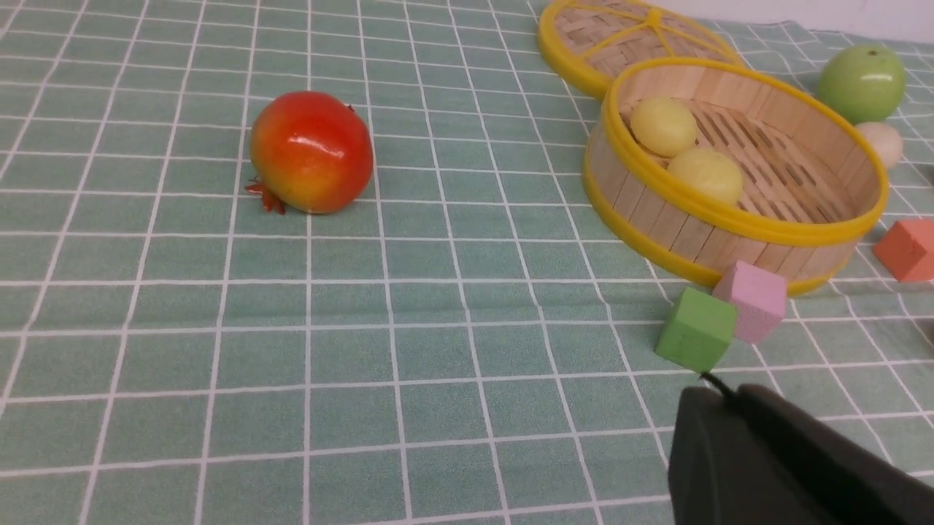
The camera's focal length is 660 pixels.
1. need width of the basket near x=808, y=208
A. 19.2 cm B. 12.8 cm
A
2. Please tell me the depth of the basket near x=808, y=208 as seen from the camera.
A. 98.7 cm B. 25.4 cm C. 50.0 cm D. 194.7 cm
C
3. In this picture, how far from the camera is the yellow bun near x=662, y=125?
A. 134.9 cm B. 82.3 cm C. 50.2 cm
C
